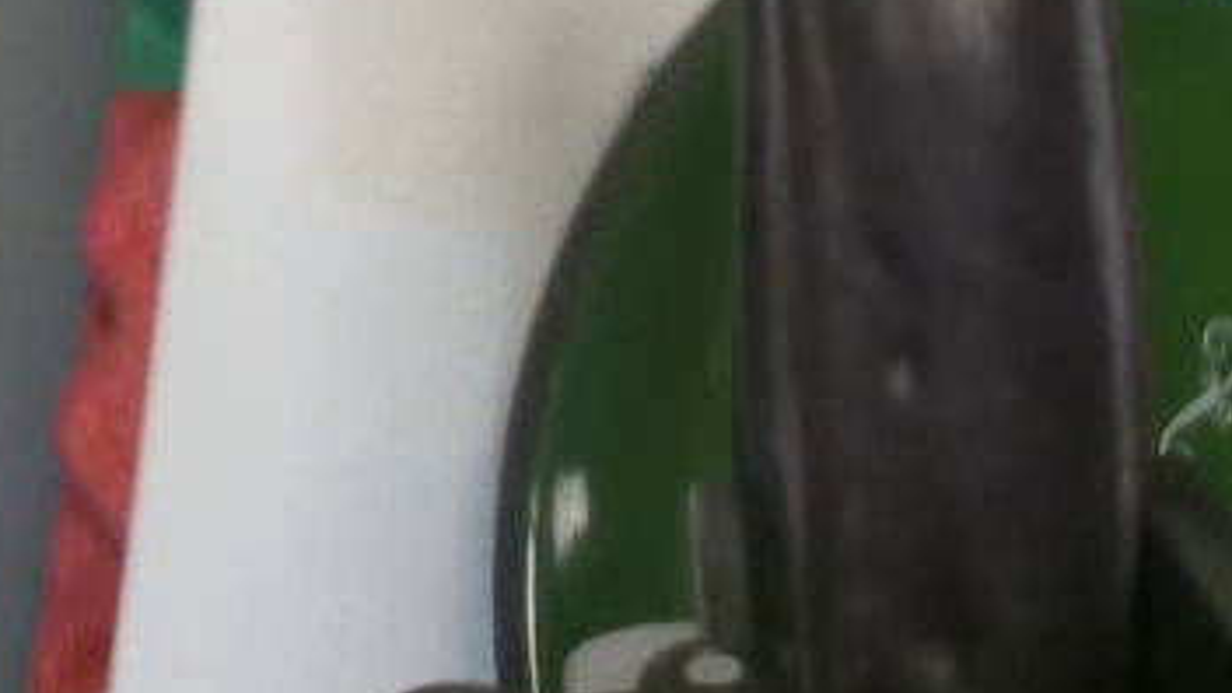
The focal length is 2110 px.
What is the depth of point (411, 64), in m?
0.325
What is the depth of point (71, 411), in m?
0.529
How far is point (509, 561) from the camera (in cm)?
27.3
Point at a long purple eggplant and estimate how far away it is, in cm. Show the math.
Location: (939, 386)
Edge pixels: (742, 161), (1123, 138)
Size in pixels = √((1123 − 742)² + (161 − 138)²) = 382 px
True size ≈ 3.0 cm
Depth = focal length × true size ÷ size in pixels = 2110 × 3.0 ÷ 382 = 16.6 cm
